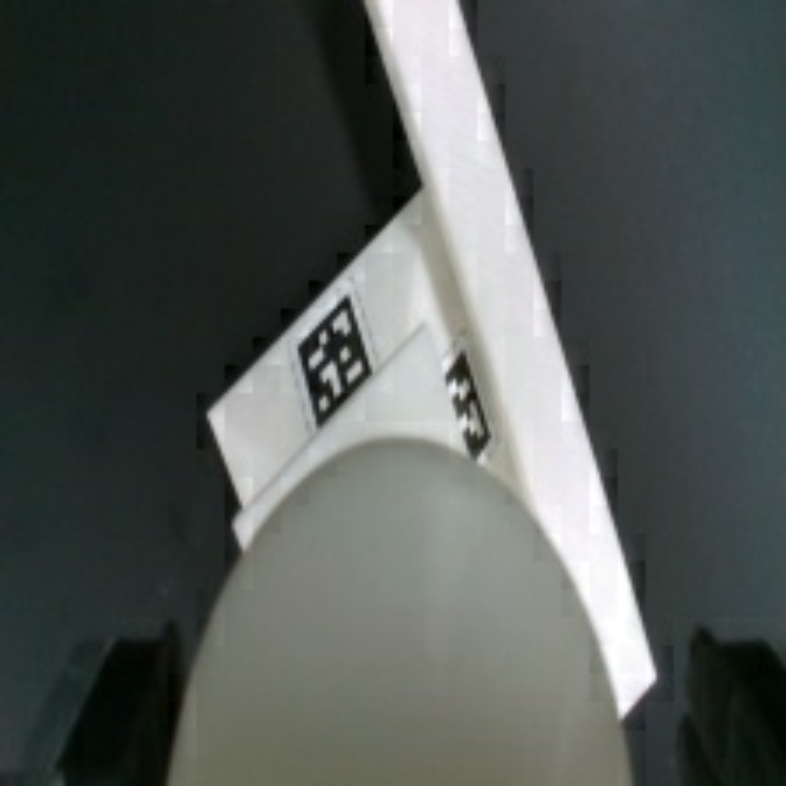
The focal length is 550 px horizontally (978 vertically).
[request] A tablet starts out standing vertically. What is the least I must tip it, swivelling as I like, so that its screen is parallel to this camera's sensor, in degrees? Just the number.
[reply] 80
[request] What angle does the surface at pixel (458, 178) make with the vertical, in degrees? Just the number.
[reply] 88
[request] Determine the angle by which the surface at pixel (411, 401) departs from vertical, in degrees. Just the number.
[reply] 87
